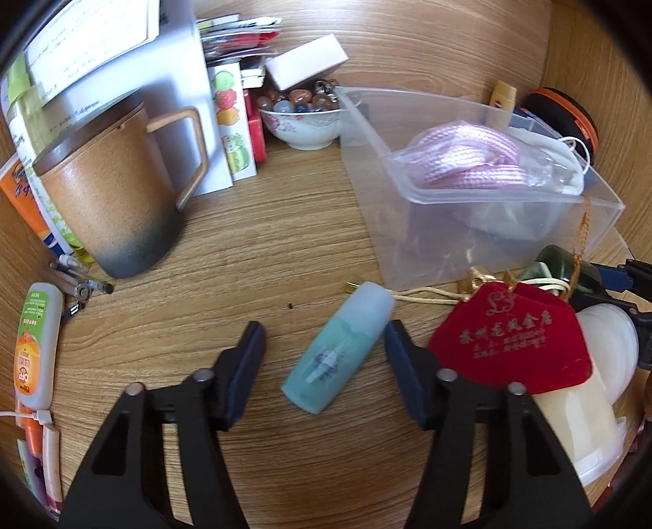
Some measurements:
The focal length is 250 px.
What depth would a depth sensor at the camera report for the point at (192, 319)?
13.0 centimeters
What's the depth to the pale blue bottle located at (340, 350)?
10.5 centimeters
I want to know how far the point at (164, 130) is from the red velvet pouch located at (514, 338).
23.9 centimeters
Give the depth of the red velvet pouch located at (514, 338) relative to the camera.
7.8 centimeters
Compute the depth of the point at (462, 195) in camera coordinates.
8.2 centimeters
